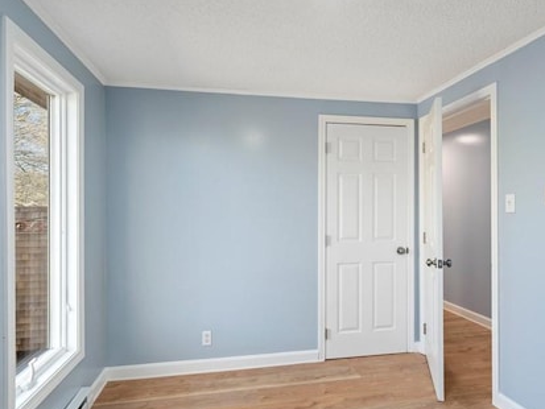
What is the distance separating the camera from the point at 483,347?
3.16 meters

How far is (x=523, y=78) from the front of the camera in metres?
2.05

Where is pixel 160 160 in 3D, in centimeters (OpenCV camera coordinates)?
(-91, -35, 281)

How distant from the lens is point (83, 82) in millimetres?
2353

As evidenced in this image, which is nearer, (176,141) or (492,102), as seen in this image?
(492,102)

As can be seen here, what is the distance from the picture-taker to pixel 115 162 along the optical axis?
276cm

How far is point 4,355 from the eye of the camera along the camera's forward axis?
1.42 m

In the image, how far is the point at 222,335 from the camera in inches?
110

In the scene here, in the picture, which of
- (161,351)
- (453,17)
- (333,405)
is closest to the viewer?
(453,17)

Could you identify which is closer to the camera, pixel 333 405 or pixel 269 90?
pixel 333 405

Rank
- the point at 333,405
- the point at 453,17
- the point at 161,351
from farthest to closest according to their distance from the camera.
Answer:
1. the point at 161,351
2. the point at 333,405
3. the point at 453,17

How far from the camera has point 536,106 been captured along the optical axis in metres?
1.96

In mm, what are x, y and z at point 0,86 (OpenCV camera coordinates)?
(-1127, -485, 1474)

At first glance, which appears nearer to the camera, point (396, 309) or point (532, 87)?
point (532, 87)

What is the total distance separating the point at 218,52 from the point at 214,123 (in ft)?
2.38

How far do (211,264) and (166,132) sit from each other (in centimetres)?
114

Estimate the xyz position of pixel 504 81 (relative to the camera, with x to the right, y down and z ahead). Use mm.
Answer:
(1505, -792, 2180)

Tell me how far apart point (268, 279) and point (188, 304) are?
0.70 meters

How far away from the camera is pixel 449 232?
4448mm

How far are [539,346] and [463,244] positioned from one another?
2495 millimetres

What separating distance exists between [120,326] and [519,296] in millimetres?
2878

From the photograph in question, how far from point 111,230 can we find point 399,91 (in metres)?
2.65

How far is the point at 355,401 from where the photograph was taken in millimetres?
2263
